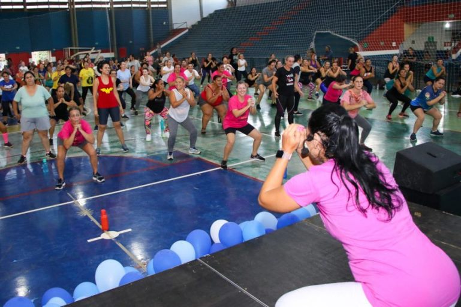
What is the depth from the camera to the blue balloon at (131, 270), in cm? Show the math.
Opposite edges: (124, 271), (138, 270)
Real size across the line of sight ≈ 12.5 cm
Size in the image = √((138 − 124)² + (271 − 270)²) = 14 px
Focal length ≈ 460 px
Depth = focal length × real size ÷ size in the image = 460 × 12.5 ÷ 14 = 410.7 cm
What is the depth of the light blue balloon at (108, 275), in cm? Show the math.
Opposite edges: (109, 259), (109, 289)
Real size across the line of sight ≈ 27.4 cm
Size in the image = 289 − 259 = 30 px
Depth = focal length × real size ÷ size in the image = 460 × 27.4 ÷ 30 = 420.1 cm
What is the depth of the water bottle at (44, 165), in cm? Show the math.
Opposite edges: (44, 157), (45, 173)
Real size across the line of sight ≈ 30.8 cm
Size in the image = √((45 − 44)² + (173 − 157)²) = 16 px
Depth = focal length × real size ÷ size in the image = 460 × 30.8 ÷ 16 = 885.5 cm
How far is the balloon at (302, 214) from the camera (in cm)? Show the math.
Opposite edges: (291, 212), (310, 215)
Real size across the line of sight ≈ 22.9 cm
Size in the image = √((310 − 291)² + (215 − 212)²) = 19 px
Depth = focal length × real size ÷ size in the image = 460 × 22.9 ÷ 19 = 554.4 cm
